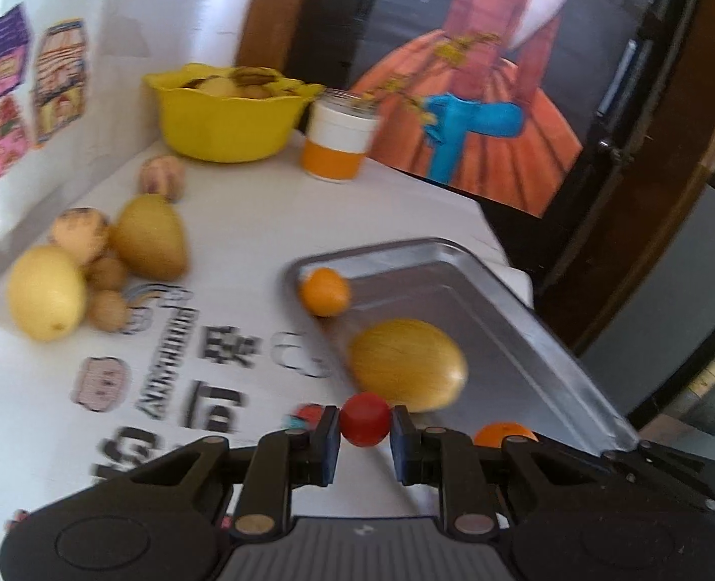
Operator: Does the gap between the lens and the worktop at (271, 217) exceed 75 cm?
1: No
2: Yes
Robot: 1
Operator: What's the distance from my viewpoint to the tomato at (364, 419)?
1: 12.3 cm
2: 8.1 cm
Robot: 1
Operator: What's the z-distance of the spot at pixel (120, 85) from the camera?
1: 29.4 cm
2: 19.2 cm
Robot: 1
